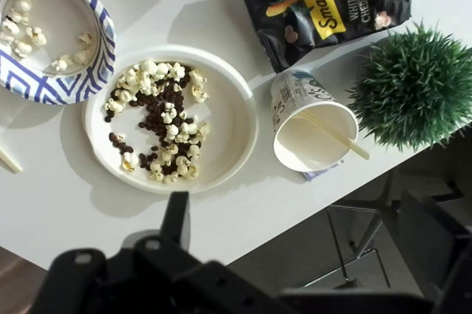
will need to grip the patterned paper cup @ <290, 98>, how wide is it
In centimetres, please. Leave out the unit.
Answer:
8.5
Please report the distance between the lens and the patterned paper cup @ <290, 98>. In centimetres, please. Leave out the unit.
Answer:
41.8
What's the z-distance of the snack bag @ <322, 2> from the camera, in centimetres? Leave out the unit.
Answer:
40.8
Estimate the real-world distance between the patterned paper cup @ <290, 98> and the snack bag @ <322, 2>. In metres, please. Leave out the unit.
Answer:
0.104
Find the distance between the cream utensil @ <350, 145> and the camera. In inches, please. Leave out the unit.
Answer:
16.3
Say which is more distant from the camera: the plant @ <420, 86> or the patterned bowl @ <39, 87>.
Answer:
patterned bowl
